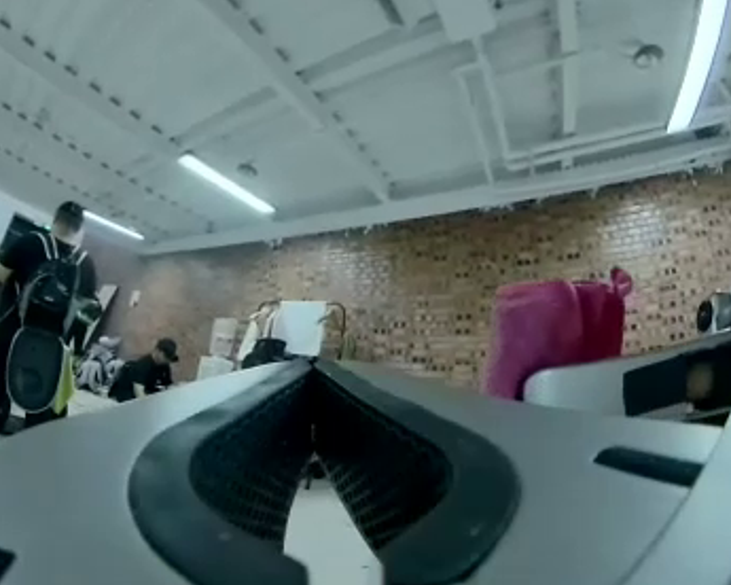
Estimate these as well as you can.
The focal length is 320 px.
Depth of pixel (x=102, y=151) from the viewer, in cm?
284.3 centimeters or so.

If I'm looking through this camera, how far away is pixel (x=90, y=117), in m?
About 2.221 meters from the camera.

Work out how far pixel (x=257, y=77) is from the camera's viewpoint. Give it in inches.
Estimated at 75.6 inches.

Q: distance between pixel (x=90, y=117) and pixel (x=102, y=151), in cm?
It's about 72.5 centimeters.

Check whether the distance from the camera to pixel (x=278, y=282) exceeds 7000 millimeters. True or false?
False

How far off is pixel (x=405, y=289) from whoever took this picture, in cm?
It's about 310.0 centimeters away.

